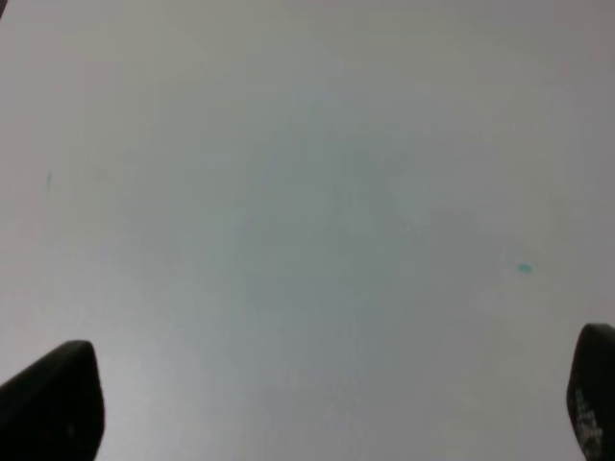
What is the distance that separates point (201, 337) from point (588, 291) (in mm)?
261

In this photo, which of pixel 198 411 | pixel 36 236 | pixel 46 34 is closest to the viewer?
pixel 198 411

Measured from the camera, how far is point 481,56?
51.7 cm

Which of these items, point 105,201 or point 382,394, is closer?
point 382,394

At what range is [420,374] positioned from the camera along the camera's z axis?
367 millimetres

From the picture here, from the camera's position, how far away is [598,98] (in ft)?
1.617

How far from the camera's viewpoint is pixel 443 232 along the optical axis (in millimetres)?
421

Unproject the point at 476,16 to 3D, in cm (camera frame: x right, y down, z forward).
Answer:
(15.6, -19.4, 54.4)

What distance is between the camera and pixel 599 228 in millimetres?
426

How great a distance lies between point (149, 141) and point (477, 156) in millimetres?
256

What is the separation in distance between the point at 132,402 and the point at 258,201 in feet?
0.534

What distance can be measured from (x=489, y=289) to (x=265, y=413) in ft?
0.560

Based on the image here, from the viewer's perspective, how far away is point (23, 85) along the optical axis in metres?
0.487

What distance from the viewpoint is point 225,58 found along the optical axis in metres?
0.509

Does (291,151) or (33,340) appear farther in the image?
(291,151)

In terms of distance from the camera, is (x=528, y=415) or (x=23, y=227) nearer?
(x=528, y=415)

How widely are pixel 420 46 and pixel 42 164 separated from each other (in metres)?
0.330

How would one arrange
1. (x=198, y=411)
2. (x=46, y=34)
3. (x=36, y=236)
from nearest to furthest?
1. (x=198, y=411)
2. (x=36, y=236)
3. (x=46, y=34)

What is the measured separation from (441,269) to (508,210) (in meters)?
0.074

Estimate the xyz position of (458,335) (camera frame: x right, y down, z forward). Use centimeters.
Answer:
(9.9, 7.0, 38.1)

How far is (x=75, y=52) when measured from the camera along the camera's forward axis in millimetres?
509

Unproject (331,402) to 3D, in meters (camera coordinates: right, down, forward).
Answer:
(0.015, 0.107, 0.356)

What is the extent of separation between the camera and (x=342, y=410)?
0.354 metres
